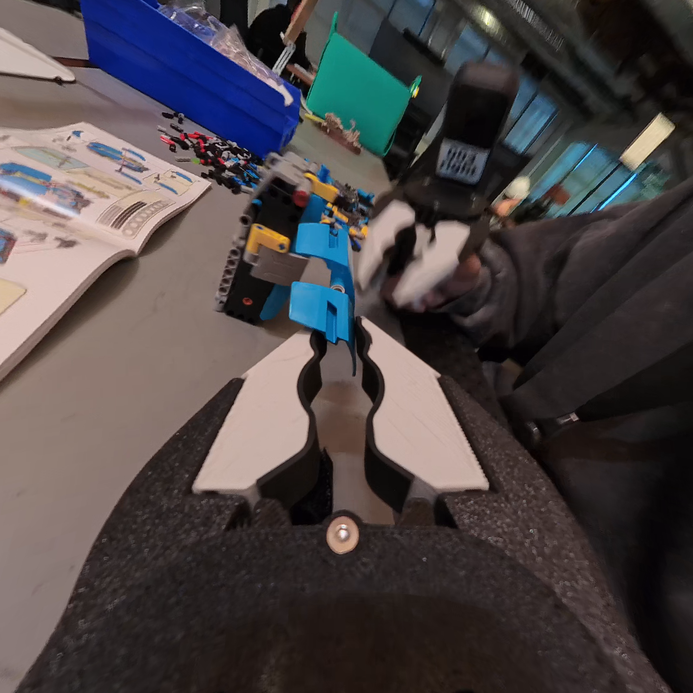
What's the camera depth reading for the open instruction booklet seen at (75, 195), in inches? Just the number.

8.5

distance camera the spot at pixel (104, 508)
Use inches. Just the number.

4.8

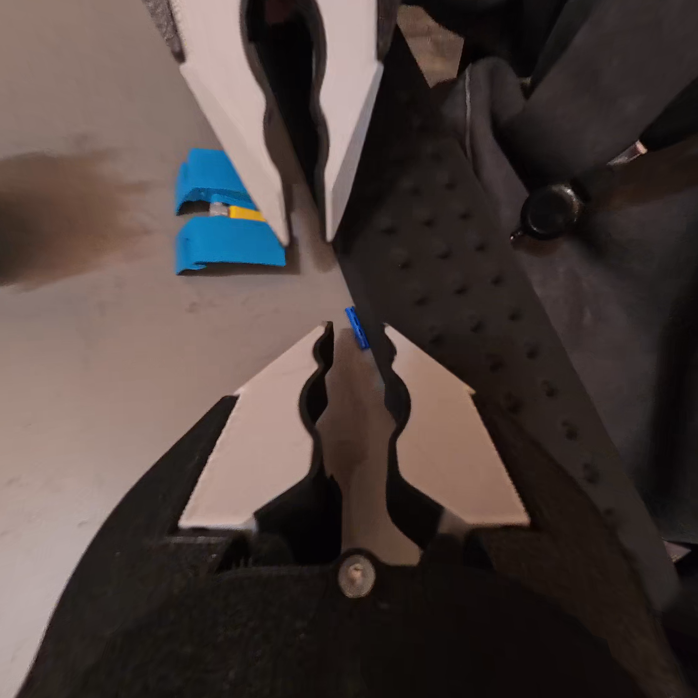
What's the camera depth reading for the spot at pixel (363, 496), in inches? Just the number.

6.1

distance camera the spot at pixel (269, 15)
Use inches. Just the number.

6.5

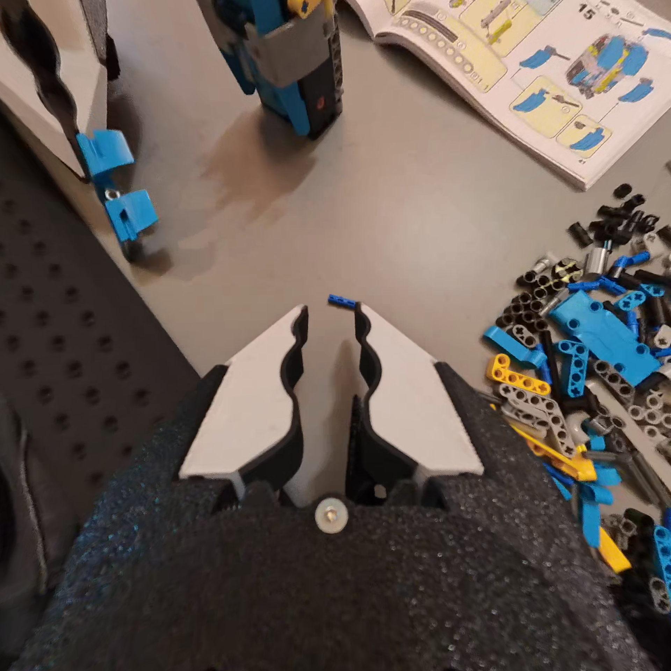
What's the camera depth reading for the spot at pixel (71, 356), in inches? Just the number.

6.9

distance camera the small blue pin seen at (341, 301)
Use inches. Just the number.

7.2

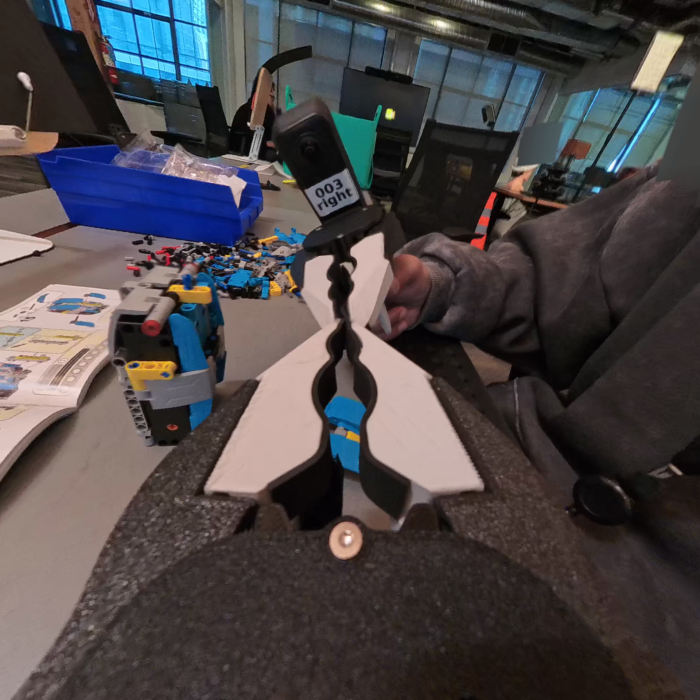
What's the camera depth reading for the blue-and-grey brick model seen at (166, 363), in inches? Just the number.

6.6

distance camera the tabletop seen at (57, 492)
Use inches. Just the number.

7.0

